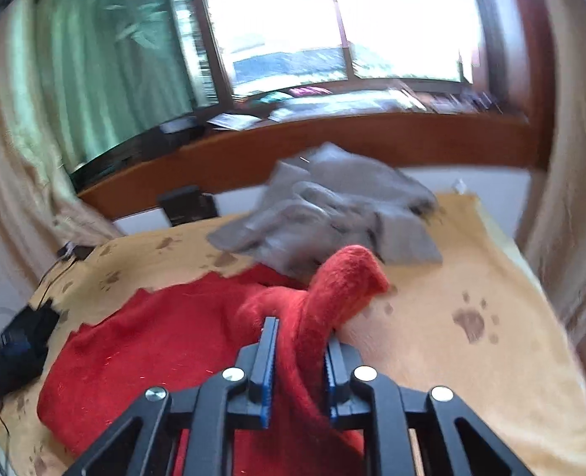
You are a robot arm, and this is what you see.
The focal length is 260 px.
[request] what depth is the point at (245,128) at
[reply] Close to 16.9 inches.
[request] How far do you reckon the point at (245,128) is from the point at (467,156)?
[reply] Best guess: 16.4 inches.
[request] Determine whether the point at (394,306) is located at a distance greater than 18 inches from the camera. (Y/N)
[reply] N
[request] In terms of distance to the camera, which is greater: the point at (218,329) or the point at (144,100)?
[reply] That would be the point at (144,100).
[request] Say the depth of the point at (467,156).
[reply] The point at (467,156) sits about 15.4 inches away.
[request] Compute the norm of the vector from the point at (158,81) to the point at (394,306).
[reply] Straight line: 87.9 inches.
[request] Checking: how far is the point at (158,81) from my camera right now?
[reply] 62.3 inches or so.
